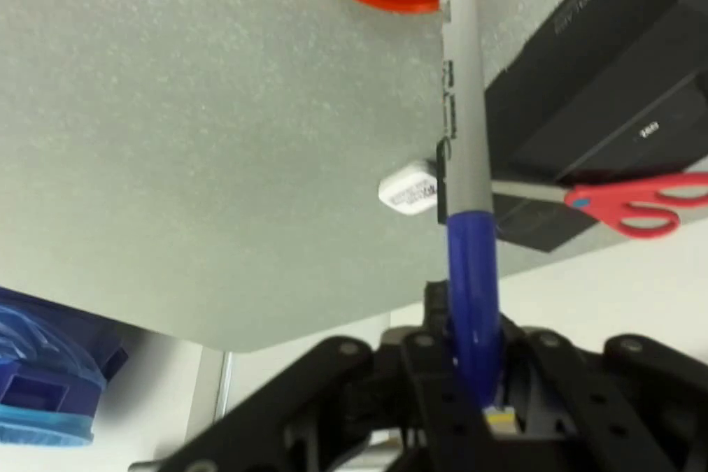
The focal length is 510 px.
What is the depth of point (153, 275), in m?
0.687
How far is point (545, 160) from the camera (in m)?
0.303
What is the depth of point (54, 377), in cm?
135.3
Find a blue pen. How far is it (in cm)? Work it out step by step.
Pixel: (468, 173)
Edge pixels: (446, 204), (492, 201)
Size in pixels = sqrt((492 - 446)^2 + (204 - 201)^2) = 46 px
True size: about 1.2 cm
Depth = focal length * true size / size in pixels = 510 * 1.2 / 46 = 13.3 cm
